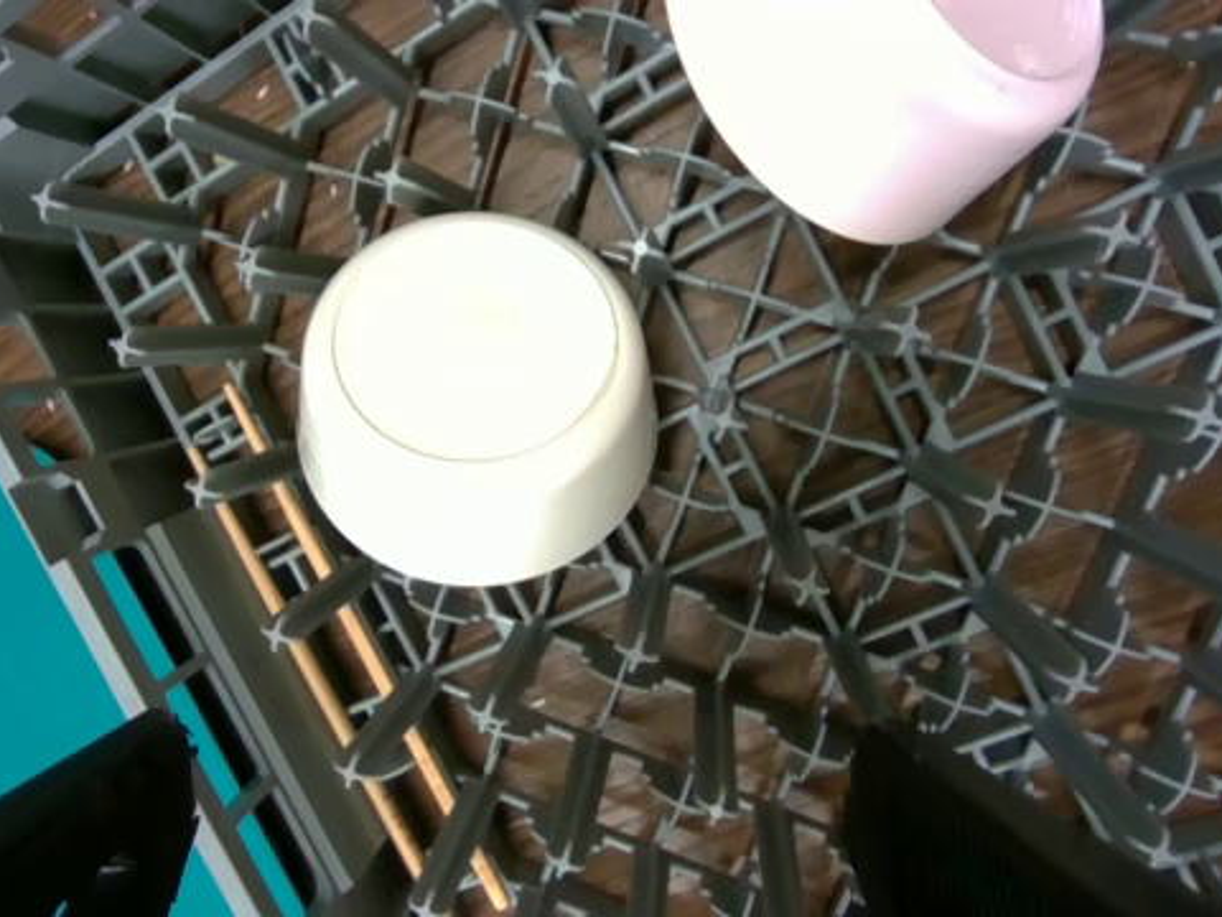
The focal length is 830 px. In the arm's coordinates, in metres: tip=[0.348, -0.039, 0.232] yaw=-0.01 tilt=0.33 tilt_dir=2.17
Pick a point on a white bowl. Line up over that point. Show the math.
White bowl: at (477, 398)
Going straight down, the gripper lands at: (617, 497)
Gap right in the image ~ -0.038 m
Gap up in the image ~ 0.029 m
Image right, in the arm's axes = (cos(yaw), sin(yaw)) = (cos(-0.01), sin(-0.01)) = (1.000, -0.010)
Image up, in the arm's axes = (-sin(yaw), cos(yaw)) = (0.010, 1.000)
Move = gap right * image right + gap up * image up = -0.038 * (1.000, -0.010) + 0.029 * (0.010, 1.000) = (-0.038, 0.029) m
Target = tip + move = (0.348, -0.039) + (-0.038, 0.029) = (0.310, -0.010) m
Length of the move = sqrt((-0.038)**2 + 0.029**2) = 0.048 m
Lined up before the move (within 0.02 m)? 0.048 >= 0.02, so no
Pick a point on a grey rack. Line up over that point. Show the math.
Grey rack: at (877, 485)
Going straight down, the gripper lands at: (617, 497)
Gap right in the image ~ 0.086 m
Gap up in the image ~ -0.007 m
Image right, in the arm's axes = (cos(yaw), sin(yaw)) = (cos(-0.01), sin(-0.01)) = (1.000, -0.010)
Image up, in the arm's axes = (-sin(yaw), cos(yaw)) = (0.010, 1.000)
Move = gap right * image right + gap up * image up = 0.086 * (1.000, -0.010) + (-0.007) * (0.010, 1.000) = (0.086, -0.008) m
Target = tip + move = (0.348, -0.039) + (0.086, -0.008) = (0.434, -0.047) m
Length of the move = sqrt(0.086**2 + (-0.008)**2) = 0.086 m
Lined up before the move (within 0.02 m)? 0.086 >= 0.02, so no
